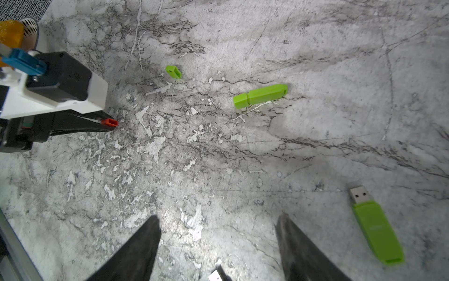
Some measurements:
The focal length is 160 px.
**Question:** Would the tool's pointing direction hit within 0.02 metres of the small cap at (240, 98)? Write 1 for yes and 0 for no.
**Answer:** 0

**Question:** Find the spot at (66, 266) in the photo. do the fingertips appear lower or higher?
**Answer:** higher

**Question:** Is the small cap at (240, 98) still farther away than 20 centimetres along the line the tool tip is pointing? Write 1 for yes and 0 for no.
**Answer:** 0

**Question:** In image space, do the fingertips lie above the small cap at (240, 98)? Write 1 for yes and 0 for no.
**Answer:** 0

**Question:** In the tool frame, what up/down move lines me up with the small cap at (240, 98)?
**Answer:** up: 0.041 metres

